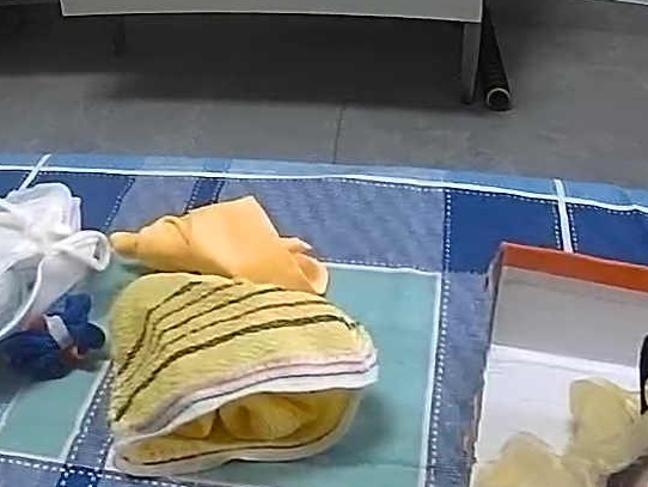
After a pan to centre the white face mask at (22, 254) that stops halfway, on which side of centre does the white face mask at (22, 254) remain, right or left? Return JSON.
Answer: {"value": "left"}
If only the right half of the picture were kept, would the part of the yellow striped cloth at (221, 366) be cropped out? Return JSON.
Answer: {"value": "yes"}
